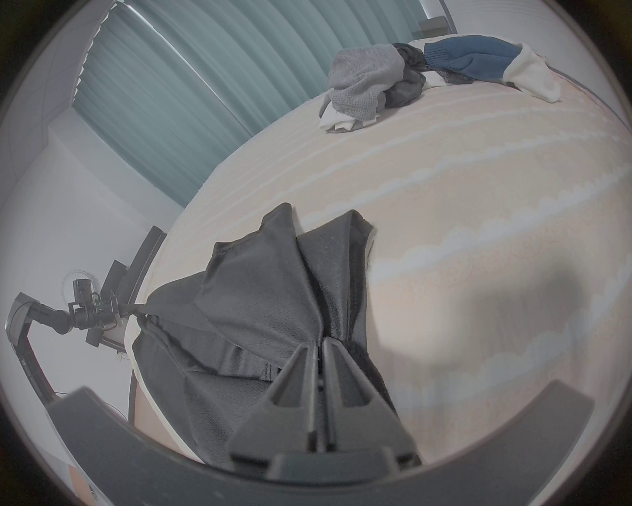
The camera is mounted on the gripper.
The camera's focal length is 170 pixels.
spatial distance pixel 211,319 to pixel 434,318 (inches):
7.2
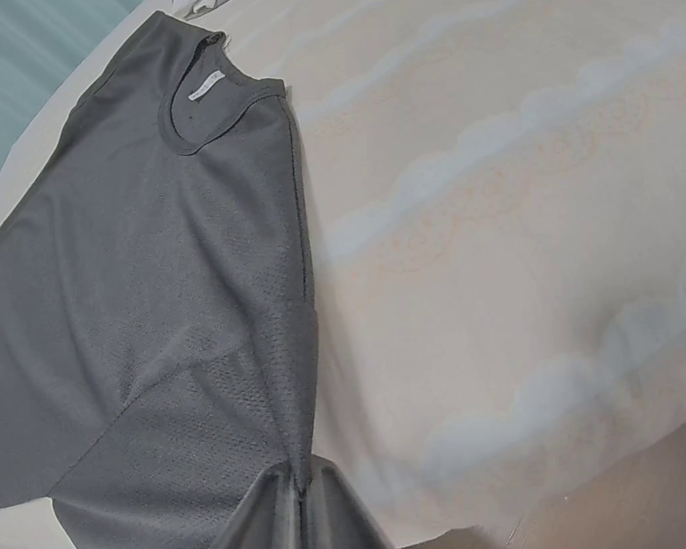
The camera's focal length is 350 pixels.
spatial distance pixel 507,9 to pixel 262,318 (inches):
7.3
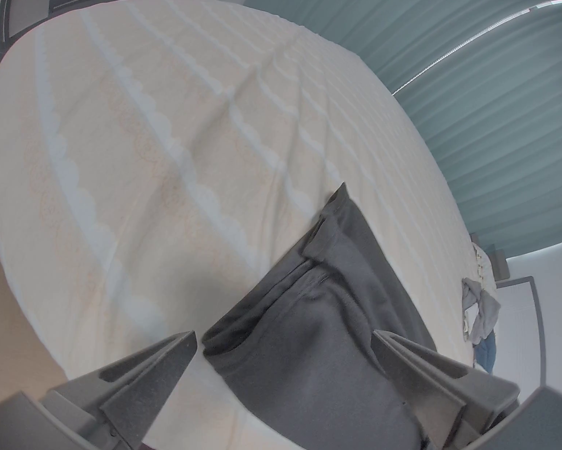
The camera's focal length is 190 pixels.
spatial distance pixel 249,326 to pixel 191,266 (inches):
2.0
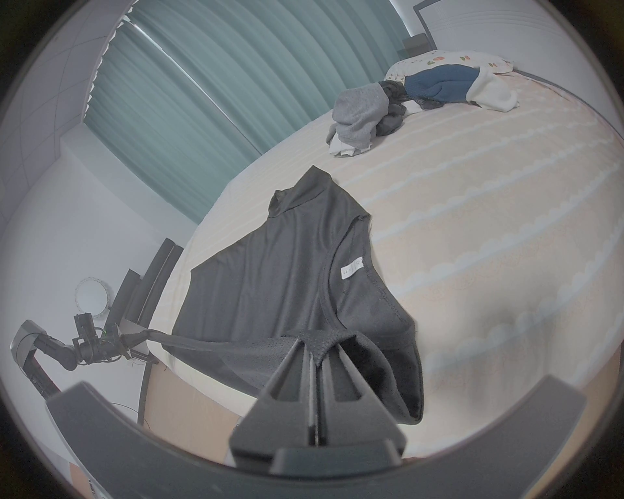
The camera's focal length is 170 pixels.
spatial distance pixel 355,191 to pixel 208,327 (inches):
15.7
